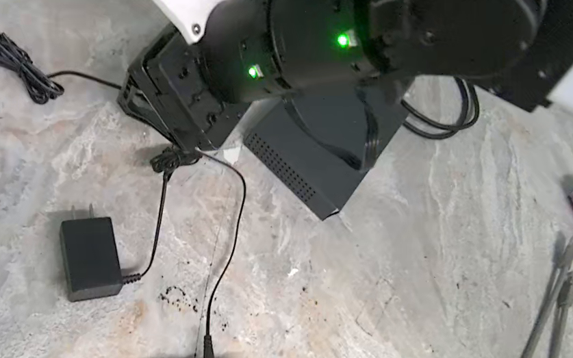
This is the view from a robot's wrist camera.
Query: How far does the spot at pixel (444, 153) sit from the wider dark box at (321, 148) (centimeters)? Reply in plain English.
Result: My estimate is 18.6 centimeters.
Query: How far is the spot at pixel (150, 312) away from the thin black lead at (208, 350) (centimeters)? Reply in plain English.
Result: It comes to 5.1 centimeters.
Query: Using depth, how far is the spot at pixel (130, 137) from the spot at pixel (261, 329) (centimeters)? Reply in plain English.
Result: Estimated: 18.4 centimeters.
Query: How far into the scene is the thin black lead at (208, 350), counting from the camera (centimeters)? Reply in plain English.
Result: 31.1 centimeters from the camera.
